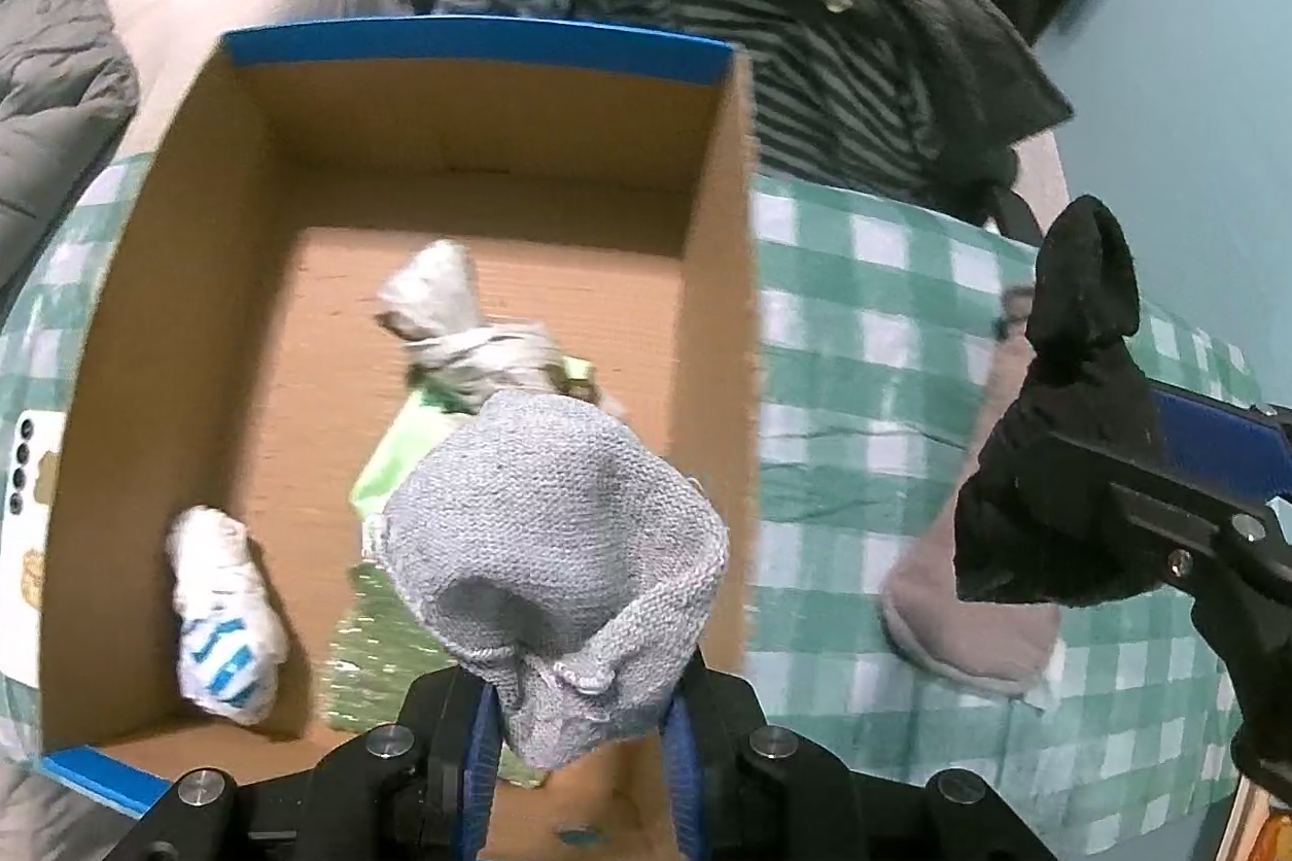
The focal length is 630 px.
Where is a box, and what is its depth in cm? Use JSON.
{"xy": [588, 157], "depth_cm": 28.5}
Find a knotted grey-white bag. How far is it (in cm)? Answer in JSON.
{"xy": [542, 543], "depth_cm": 8.0}
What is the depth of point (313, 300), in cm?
29.2
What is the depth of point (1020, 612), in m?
0.251
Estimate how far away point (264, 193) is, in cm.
27.6
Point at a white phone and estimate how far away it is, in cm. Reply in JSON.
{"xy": [39, 431], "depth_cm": 26.7}
